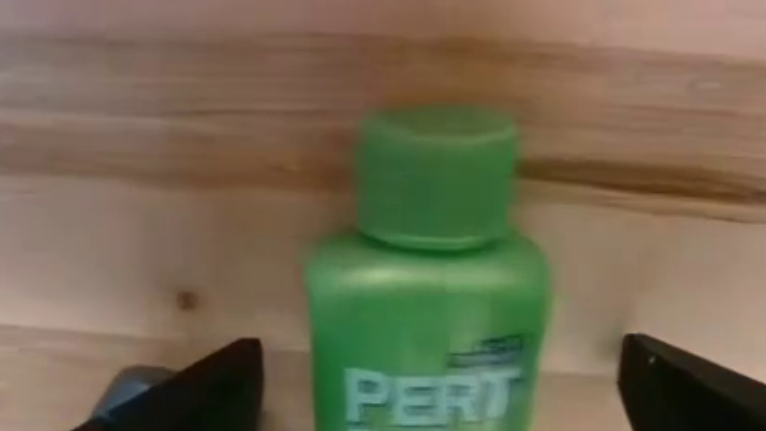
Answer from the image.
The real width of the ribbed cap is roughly two centimetres.
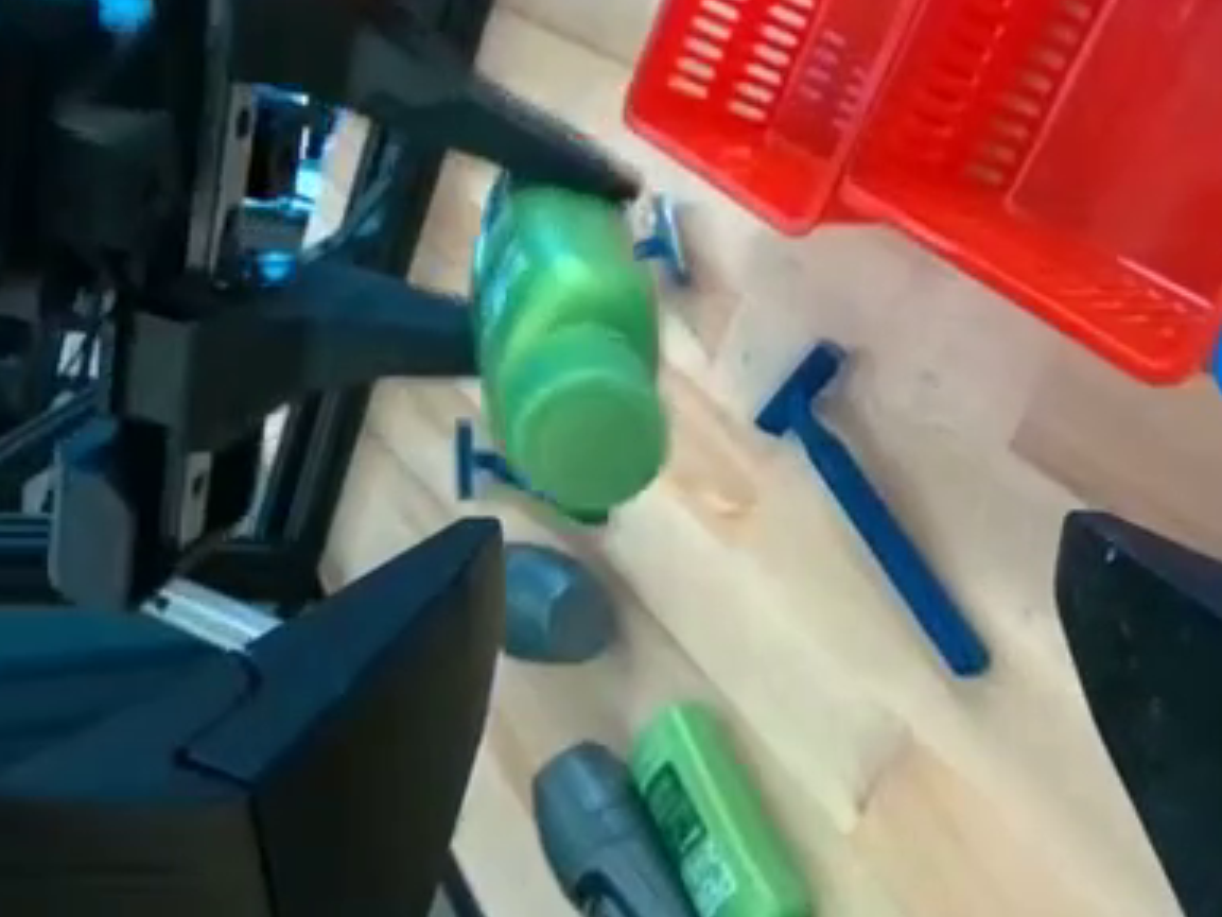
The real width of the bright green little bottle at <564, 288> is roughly three centimetres.
